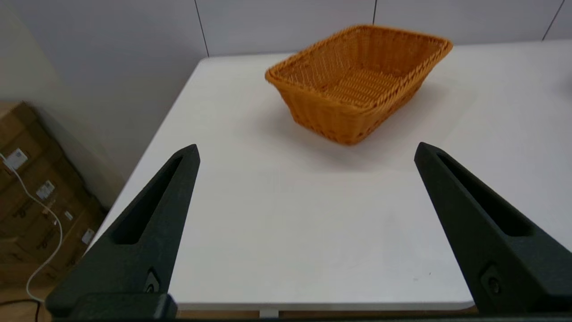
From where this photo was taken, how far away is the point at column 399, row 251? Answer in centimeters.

30.7

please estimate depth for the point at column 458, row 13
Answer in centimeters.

66.5

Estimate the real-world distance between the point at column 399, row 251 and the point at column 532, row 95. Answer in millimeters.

457

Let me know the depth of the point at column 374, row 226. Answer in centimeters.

33.3

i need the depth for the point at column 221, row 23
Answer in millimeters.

674

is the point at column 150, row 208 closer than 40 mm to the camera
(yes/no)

no

